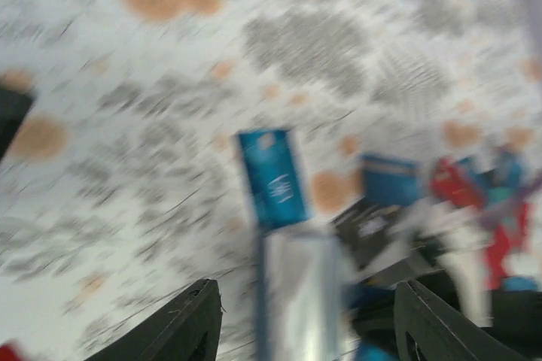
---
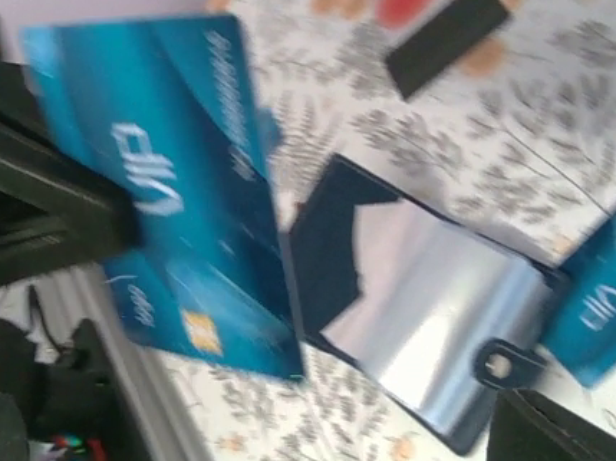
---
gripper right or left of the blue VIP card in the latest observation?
Right.
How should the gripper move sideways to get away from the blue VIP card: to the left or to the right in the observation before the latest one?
Left.
